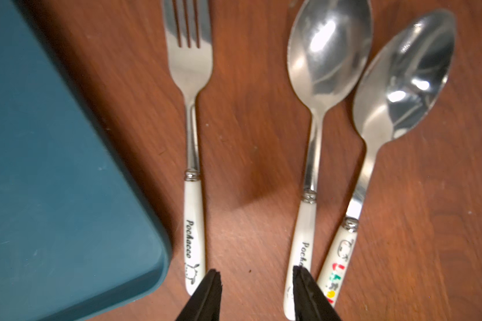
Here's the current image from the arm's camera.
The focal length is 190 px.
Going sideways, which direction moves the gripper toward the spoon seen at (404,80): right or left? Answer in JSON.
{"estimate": "right"}

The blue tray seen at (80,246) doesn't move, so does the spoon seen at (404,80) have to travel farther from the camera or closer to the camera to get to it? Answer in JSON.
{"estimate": "farther"}

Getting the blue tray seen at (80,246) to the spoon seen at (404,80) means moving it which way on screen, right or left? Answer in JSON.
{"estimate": "right"}

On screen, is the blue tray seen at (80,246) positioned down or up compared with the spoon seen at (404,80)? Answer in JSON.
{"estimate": "down"}

